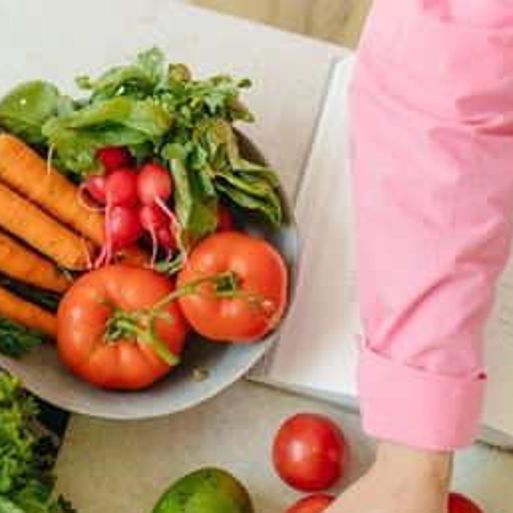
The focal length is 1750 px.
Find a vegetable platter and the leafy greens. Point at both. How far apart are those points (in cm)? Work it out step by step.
Vegetable platter: at (40, 215), depth ~ 131.2 cm
Leafy greens: at (152, 132), depth ~ 129.1 cm
Gap in the image plane ~ 10.4 cm
Depth gap = 131.2 - 129.1 = 2.1 cm
Total distance = sqrt(gap in the image plane**2 + depth gap**2) = sqrt(10.4**2 + 2.1**2) = 10.6 cm
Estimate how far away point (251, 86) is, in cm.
147.7
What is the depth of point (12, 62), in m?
1.456
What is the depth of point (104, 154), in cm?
132.2
